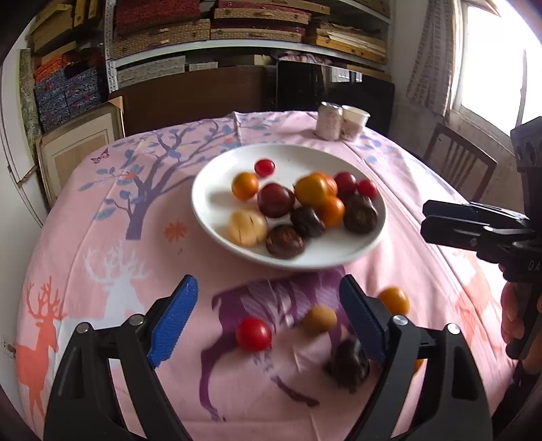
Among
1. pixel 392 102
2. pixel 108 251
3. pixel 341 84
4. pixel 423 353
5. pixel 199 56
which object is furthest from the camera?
pixel 392 102

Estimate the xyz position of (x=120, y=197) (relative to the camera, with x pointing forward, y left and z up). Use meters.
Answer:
(0.282, 0.245, 0.044)

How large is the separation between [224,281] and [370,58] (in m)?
1.64

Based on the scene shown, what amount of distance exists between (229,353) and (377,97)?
5.288 ft

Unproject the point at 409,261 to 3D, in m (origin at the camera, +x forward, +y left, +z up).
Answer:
(0.221, -0.182, -0.048)

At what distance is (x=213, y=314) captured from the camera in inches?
6.76

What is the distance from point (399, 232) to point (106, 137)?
49.07 inches

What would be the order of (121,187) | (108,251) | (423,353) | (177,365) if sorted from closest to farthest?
(423,353), (177,365), (108,251), (121,187)

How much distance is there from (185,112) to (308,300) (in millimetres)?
1117

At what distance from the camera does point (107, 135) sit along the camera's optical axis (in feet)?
2.55

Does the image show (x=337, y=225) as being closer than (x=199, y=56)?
Yes

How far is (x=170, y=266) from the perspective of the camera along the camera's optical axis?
0.667 feet

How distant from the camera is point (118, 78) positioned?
2.272 ft

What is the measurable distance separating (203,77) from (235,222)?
105.8 centimetres

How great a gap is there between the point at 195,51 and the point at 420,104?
59.42 inches

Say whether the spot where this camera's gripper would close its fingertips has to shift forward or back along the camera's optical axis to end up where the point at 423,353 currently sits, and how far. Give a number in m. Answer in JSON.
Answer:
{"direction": "back", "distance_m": 0.077}

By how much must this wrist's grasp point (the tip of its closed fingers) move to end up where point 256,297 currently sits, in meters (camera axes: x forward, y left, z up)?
(0.056, 0.010, -0.034)

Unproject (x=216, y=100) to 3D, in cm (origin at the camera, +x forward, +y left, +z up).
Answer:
(96.3, 27.8, 66.6)

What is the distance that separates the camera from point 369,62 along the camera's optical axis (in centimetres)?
104.1

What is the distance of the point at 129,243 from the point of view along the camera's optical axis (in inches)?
8.60

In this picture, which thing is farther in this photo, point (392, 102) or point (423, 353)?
point (392, 102)

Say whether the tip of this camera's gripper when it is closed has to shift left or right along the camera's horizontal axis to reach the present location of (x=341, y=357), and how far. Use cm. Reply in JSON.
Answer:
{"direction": "right", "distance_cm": 5.3}

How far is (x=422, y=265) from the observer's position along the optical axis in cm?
21.4

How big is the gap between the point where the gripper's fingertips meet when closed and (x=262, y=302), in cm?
6.5

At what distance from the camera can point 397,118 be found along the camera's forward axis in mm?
1258

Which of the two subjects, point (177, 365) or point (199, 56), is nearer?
point (177, 365)

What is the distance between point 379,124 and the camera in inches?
49.89
